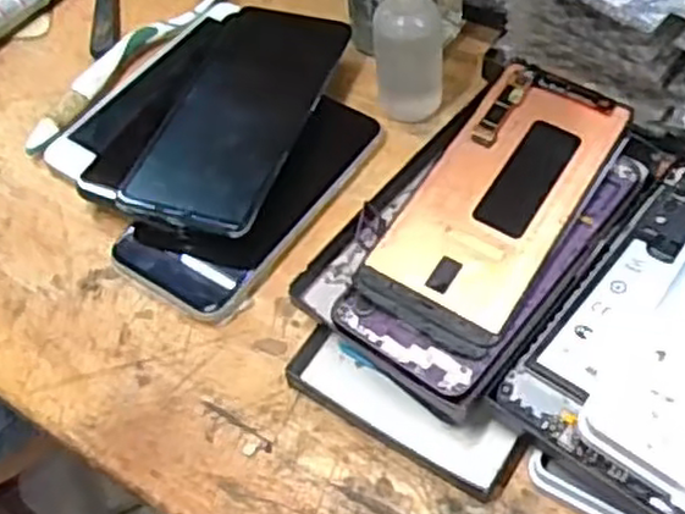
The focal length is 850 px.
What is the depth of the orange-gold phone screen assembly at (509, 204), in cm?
41.1
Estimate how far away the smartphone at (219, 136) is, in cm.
46.4
